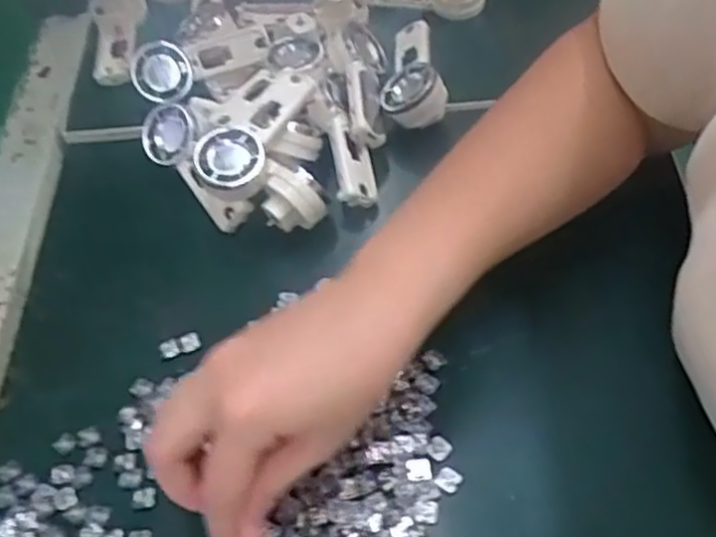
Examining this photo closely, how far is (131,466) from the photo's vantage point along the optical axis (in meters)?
0.37

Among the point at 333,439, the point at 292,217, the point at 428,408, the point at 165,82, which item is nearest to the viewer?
the point at 333,439

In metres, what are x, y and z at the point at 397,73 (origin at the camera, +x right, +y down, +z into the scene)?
(0.026, -0.129, 0.471)

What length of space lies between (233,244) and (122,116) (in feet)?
0.43

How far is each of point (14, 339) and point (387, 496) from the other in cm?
22.8

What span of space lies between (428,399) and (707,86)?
19.9 cm

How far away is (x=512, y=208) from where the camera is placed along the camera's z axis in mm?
337

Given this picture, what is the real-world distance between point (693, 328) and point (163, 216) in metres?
0.31

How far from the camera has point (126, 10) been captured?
0.53m

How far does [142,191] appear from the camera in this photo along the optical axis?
0.45m

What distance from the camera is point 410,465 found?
355 mm

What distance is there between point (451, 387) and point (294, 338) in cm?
12.0

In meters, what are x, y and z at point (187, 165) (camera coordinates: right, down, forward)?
(-0.104, -0.063, 0.444)

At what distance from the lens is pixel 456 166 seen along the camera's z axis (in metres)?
0.35

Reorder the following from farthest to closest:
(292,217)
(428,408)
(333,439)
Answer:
(292,217) → (428,408) → (333,439)

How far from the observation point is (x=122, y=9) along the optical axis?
52.7cm

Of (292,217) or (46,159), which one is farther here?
(46,159)

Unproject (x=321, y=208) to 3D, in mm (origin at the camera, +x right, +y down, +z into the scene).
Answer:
(-21, -35, 416)

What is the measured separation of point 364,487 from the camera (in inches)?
13.83

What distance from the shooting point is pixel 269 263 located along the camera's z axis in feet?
1.42

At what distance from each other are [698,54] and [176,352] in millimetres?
300

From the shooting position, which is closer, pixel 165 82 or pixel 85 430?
pixel 85 430

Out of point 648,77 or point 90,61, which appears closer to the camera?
point 648,77
